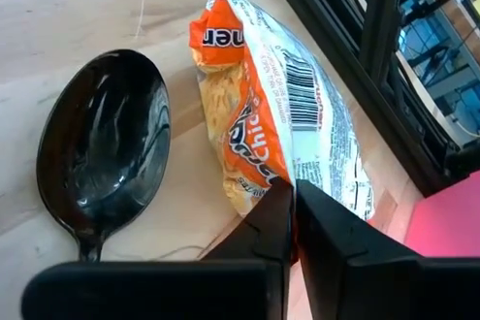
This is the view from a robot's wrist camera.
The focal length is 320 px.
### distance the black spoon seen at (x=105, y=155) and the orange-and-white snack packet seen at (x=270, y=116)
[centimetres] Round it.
5 centimetres

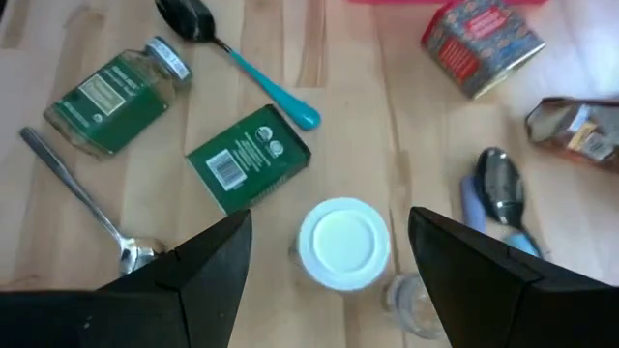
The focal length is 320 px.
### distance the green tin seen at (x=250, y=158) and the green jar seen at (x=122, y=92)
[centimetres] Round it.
11 centimetres

